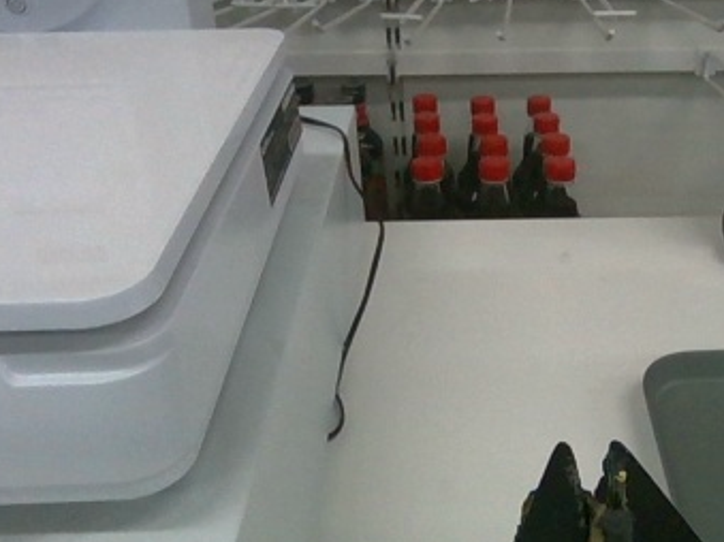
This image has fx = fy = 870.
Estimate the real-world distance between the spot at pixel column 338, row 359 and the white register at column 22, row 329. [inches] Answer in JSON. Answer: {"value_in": 10.3}
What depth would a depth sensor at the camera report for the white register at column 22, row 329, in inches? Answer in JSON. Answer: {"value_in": 10.4}
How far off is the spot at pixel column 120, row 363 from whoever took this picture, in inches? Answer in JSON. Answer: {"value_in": 10.4}
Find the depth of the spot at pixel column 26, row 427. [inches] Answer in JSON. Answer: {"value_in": 10.5}
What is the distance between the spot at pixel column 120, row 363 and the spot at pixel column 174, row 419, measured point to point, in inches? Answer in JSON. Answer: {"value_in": 1.0}
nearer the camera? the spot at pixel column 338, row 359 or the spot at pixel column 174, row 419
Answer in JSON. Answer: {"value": "spot at pixel column 174, row 419"}
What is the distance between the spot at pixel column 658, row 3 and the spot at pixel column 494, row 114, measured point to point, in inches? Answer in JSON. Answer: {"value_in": 9.5}
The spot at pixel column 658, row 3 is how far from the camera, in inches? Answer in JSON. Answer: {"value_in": 39.4}
